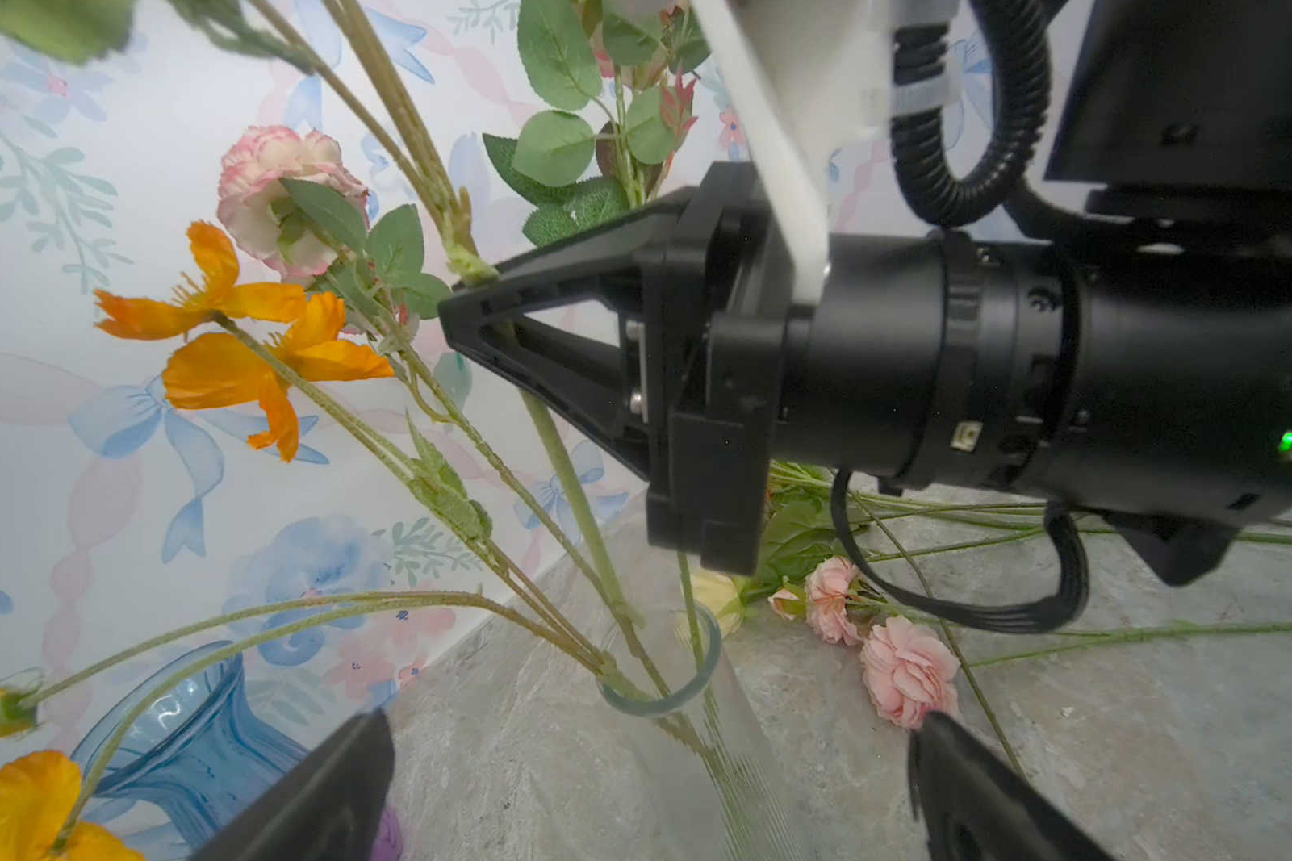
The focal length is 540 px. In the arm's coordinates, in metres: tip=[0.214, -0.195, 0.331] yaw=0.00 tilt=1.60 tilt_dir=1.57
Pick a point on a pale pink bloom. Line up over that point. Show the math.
Pale pink bloom: at (830, 577)
Going straight down, the gripper lands: below the picture
Error right in the picture: about 0.082 m
Error up in the picture: about 0.311 m
Picture right, in the arm's axes = (cos(yaw), sin(yaw)) = (cos(0.00), sin(0.00)) = (1.000, 0.000)
Picture up, in the arm's axes = (-sin(yaw), cos(yaw)) = (0.000, 1.000)
Move = error right * picture right + error up * picture up = 0.082 * (1.000, 0.000) + 0.311 * (0.000, 1.000) = (0.082, 0.311) m
New position = tip + move = (0.214, -0.195) + (0.082, 0.311) = (0.296, 0.116) m
Distance to move = sqrt(0.082^2 + 0.311^2) = 0.322 m
Lined up before the move (within 0.02 m)? 0.322 >= 0.02, so no
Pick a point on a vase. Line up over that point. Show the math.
Vase: at (712, 779)
Going straight down, the gripper lands: below the picture
Error right in the picture: about -0.028 m
Error up in the picture: about 0.126 m
Picture right, in the arm's axes = (cos(yaw), sin(yaw)) = (cos(0.00), sin(0.00)) = (1.000, 0.000)
Picture up, in the arm's axes = (-sin(yaw), cos(yaw)) = (0.000, 1.000)
Move = error right * picture right + error up * picture up = -0.028 * (1.000, 0.000) + 0.126 * (0.000, 1.000) = (-0.028, 0.126) m
New position = tip + move = (0.214, -0.195) + (-0.028, 0.126) = (0.186, -0.069) m
Distance to move = sqrt((-0.028)^2 + 0.126^2) = 0.129 m
Lined up before the move (within 0.02 m)? 0.129 >= 0.02, so no
